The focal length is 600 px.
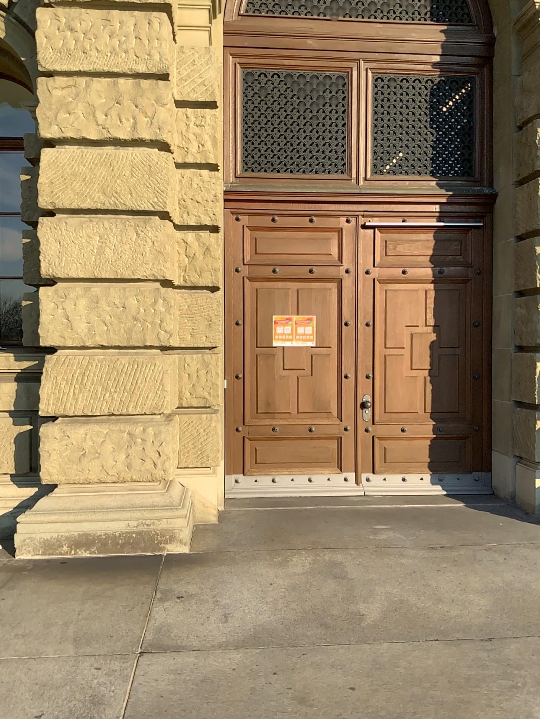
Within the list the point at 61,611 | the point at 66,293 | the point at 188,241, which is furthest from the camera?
the point at 188,241

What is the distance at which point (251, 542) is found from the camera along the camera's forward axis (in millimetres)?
4569

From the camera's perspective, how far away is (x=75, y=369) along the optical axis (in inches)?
174

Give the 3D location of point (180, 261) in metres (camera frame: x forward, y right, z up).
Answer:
(4.77, -0.71, 0.78)

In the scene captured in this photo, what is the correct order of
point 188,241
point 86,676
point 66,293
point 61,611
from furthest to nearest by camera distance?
point 188,241
point 66,293
point 61,611
point 86,676

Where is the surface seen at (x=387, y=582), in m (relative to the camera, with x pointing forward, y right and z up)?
(3.80, 0.74, -1.40)

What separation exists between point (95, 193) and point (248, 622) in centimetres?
312

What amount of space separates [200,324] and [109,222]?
41.6 inches

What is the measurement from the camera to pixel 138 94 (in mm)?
4470

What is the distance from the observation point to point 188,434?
477 centimetres

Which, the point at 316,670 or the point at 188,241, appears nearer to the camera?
the point at 316,670

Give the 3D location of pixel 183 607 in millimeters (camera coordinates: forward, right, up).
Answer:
(3426, -490, -1405)

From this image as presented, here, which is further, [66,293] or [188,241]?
[188,241]

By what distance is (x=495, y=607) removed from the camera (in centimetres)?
346

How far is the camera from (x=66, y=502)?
14.3ft

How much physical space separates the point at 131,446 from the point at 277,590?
158 centimetres

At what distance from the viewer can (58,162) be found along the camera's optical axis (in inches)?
174

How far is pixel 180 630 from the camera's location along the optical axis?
10.4 ft

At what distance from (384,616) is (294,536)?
1454 millimetres

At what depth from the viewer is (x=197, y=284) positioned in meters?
4.93

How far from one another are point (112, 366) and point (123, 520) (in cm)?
111

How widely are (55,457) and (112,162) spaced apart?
2227 mm
